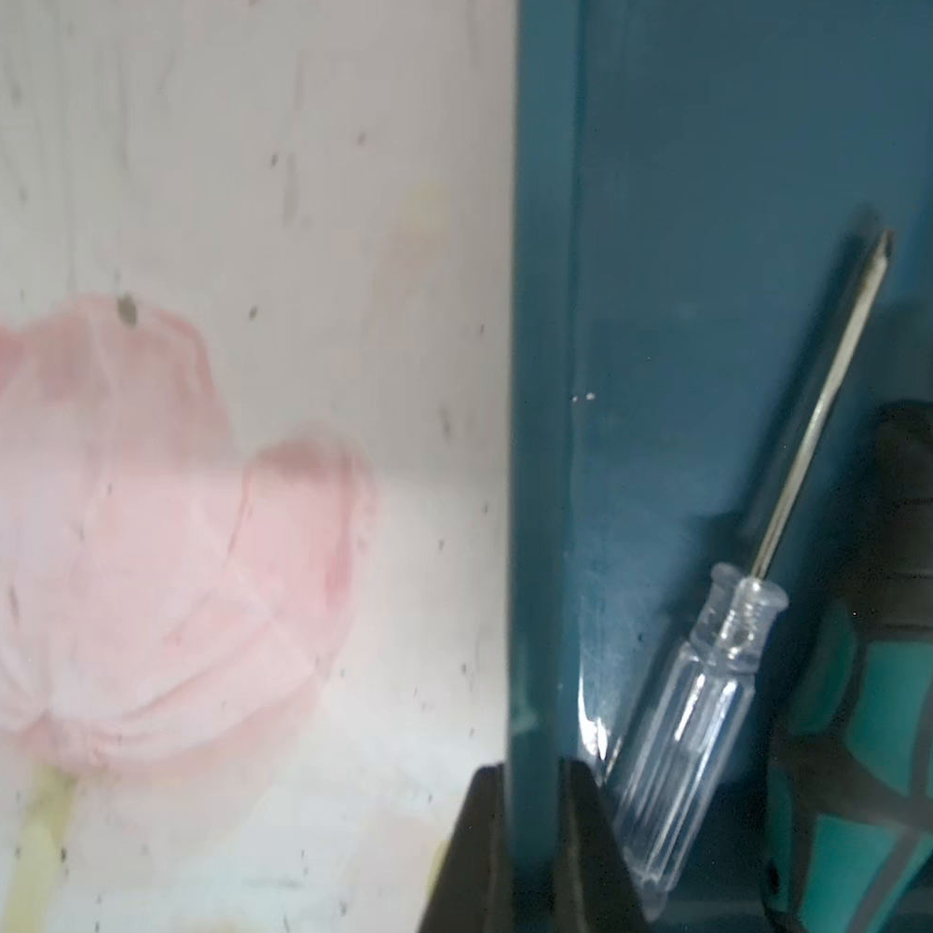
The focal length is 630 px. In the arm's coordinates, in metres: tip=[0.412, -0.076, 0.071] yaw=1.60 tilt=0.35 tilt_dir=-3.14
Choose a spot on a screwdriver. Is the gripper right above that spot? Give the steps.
Screwdriver: at (866, 726)
Spot straight below the gripper: (527, 640)
Gap right in the image ≈ 0.065 m
Gap up in the image ≈ -0.003 m
Image right, in the arm's axes = (cos(yaw), sin(yaw)) = (cos(1.60), sin(1.60)) = (-0.029, 1.000)
Image up, in the arm's axes = (-sin(yaw), cos(yaw)) = (-1.000, -0.029)
Move = gap right × image right + gap up × image up = 0.065 × (-0.029, 1.000) + (-0.003) × (-1.000, -0.029) = (0.001, 0.065) m
New position = tip + move = (0.412, -0.076) + (0.001, 0.065) = (0.413, -0.011) m
Length of the move = √(0.001² + 0.065²) = 0.065 m
Lined up (within 0.02 m)? 0.065 ≥ 0.02, so no
